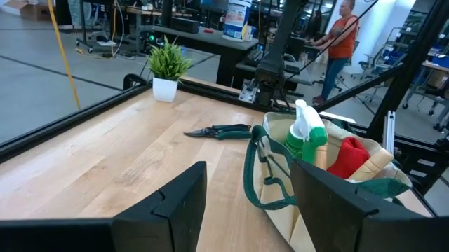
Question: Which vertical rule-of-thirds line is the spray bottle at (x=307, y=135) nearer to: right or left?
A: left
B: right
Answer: B

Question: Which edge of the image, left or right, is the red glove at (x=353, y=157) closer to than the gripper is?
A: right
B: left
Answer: A

